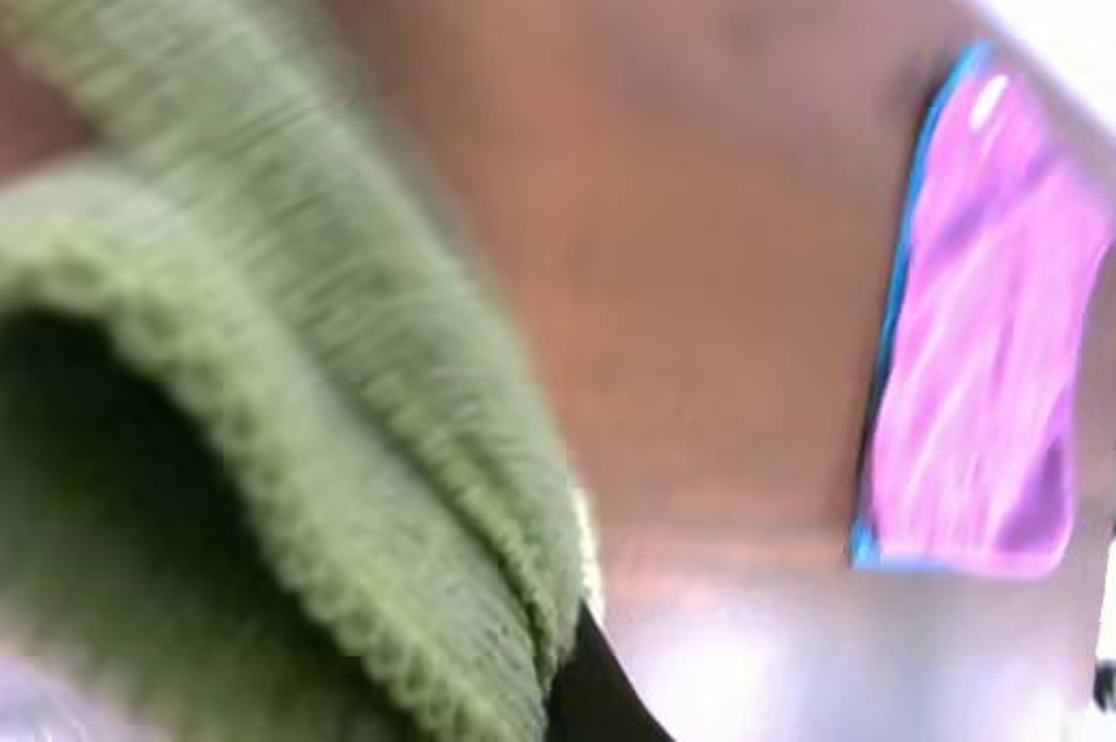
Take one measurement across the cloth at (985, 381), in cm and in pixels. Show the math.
Actual span ≈ 33.9 cm
Opposite edges: (959, 570), (1027, 83)
Span in the image = √((1027 − 959)² + (570 − 83)²) = 492 px
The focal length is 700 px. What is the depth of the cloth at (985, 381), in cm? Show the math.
Distance = focal length × actual span / span in the image = 700 × 33.9 / 492 = 48.2 cm
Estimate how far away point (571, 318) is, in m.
0.254
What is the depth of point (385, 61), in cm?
20.3
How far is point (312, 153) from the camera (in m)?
0.191
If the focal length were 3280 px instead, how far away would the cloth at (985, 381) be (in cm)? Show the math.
Distance = focal length × actual span / span in the image = 3280 × 33.9 / 492 = 226.0 cm
